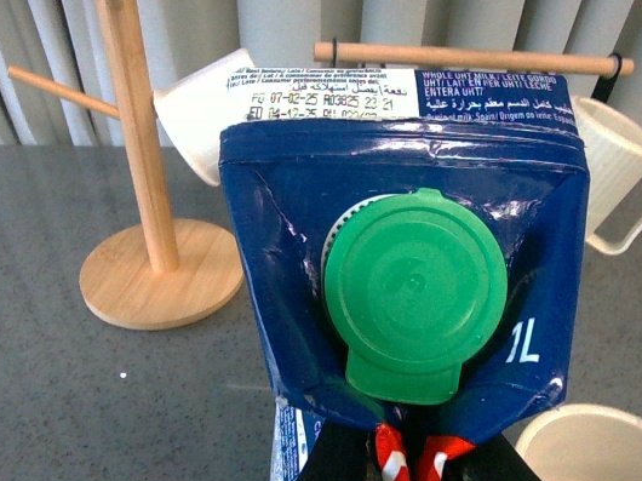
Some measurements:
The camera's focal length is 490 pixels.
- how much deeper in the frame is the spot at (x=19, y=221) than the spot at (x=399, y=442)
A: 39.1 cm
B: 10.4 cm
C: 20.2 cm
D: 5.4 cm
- A
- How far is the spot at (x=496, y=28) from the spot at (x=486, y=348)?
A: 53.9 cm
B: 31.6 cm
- A
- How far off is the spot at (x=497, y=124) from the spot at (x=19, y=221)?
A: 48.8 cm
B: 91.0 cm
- A
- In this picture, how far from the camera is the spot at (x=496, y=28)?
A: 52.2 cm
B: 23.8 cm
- A
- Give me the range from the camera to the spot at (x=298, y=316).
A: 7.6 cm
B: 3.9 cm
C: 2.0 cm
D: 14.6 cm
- A
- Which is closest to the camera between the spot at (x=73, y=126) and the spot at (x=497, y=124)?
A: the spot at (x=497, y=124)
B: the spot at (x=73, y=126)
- A
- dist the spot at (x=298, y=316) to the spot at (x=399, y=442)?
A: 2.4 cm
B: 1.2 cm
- A
